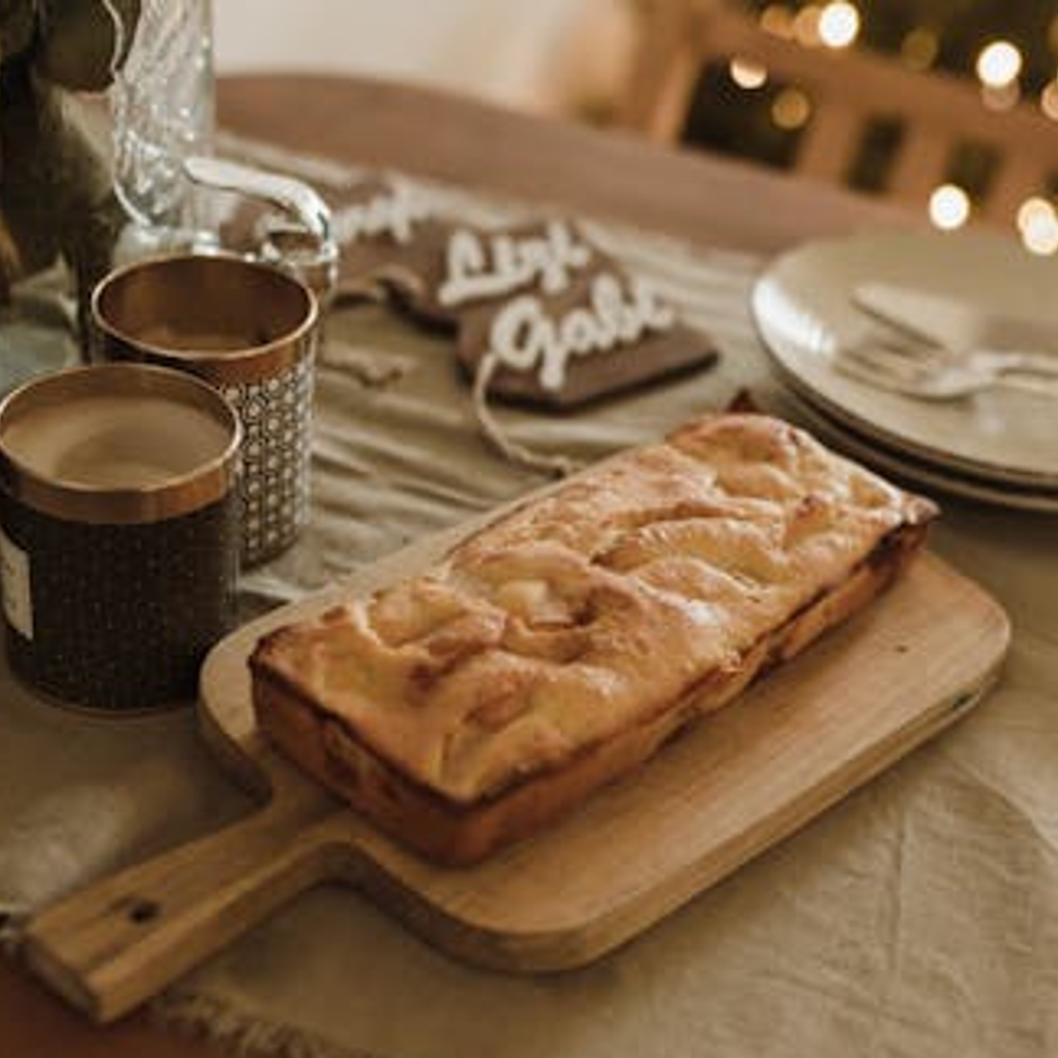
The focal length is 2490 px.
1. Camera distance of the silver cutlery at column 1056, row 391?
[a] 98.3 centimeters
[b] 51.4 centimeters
a
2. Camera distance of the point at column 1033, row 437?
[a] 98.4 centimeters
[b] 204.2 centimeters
a
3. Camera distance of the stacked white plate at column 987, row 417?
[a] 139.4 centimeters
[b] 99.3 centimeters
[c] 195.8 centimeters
b
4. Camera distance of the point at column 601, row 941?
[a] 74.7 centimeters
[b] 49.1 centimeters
a
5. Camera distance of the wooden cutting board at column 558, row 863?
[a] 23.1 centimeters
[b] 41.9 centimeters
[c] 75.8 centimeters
c
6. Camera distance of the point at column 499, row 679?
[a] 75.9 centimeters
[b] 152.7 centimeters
a
